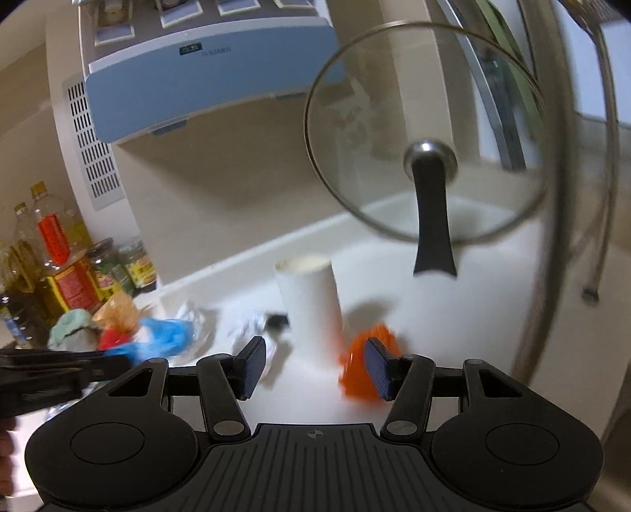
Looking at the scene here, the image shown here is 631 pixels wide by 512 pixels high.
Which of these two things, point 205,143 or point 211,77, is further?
point 205,143

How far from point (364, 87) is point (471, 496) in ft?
1.684

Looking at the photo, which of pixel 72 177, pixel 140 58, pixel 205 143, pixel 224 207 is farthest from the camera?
pixel 72 177

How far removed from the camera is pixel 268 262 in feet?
1.401

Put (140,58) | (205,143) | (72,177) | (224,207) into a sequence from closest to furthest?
(140,58)
(205,143)
(224,207)
(72,177)

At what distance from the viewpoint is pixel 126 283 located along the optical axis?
1.611ft

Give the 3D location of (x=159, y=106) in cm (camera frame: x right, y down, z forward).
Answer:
(-15.4, -16.8, 23.7)

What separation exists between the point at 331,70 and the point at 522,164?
1.009 feet

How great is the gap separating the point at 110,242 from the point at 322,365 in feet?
1.492

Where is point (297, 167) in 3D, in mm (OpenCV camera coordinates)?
(-19, -151, 412)

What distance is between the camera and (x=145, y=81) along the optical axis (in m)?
0.219

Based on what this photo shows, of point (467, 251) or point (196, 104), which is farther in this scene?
point (467, 251)

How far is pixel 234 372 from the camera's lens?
9.5 cm

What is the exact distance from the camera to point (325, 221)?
1.518 feet

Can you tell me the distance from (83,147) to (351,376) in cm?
61.4

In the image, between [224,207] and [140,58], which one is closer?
[140,58]

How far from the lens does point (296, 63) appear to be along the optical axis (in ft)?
0.934

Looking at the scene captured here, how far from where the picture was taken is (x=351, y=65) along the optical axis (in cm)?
38.5

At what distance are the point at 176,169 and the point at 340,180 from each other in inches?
9.70

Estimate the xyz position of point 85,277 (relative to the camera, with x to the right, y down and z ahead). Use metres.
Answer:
(-0.433, 0.012, 0.445)

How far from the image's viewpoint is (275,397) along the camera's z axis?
0.826ft

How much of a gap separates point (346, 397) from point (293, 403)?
0.048 metres

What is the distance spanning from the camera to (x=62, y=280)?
16.07 inches
